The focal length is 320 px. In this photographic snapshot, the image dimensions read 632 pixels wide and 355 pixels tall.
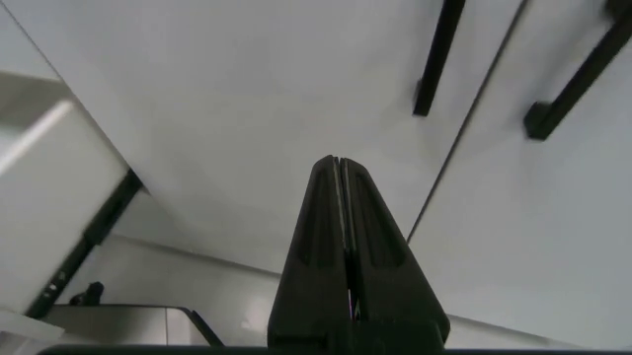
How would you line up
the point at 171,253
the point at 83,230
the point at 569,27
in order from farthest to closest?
the point at 171,253 > the point at 83,230 > the point at 569,27

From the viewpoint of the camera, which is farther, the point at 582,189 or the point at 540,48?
the point at 582,189

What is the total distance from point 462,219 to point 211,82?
307 millimetres

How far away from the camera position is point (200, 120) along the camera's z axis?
13.05 inches

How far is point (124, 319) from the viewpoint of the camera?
18.40 inches

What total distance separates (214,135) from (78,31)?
0.144 meters

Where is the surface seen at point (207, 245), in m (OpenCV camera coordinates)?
(-0.205, 0.134, 0.618)

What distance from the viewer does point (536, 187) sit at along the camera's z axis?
307mm

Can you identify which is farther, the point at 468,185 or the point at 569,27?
the point at 468,185

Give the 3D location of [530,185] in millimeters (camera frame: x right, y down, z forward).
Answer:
(208, 10, 307)

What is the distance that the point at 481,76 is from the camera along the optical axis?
0.756 feet

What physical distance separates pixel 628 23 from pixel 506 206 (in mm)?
208

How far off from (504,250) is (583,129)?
0.207 meters

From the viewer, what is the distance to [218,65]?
0.270 metres

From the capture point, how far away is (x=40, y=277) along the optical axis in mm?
389

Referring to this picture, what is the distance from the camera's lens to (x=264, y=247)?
0.558 meters

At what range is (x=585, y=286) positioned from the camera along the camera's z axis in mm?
426

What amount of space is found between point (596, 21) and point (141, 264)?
830mm

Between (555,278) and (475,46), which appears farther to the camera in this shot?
(555,278)

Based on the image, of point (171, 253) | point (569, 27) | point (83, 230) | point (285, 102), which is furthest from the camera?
point (171, 253)

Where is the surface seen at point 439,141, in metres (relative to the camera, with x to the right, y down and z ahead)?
(0.112, -0.031, 0.288)

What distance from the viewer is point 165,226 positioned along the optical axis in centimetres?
58.7

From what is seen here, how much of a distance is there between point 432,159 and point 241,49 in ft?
0.646
